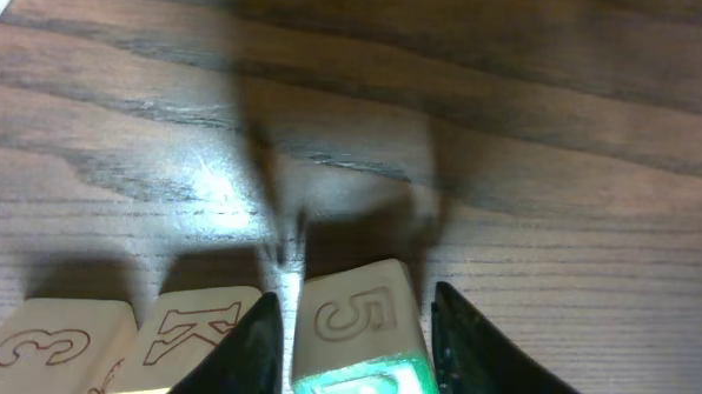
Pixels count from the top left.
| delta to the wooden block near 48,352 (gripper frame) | 2.9 inches to the left / 0.2 inches down / 0.2 inches back. |
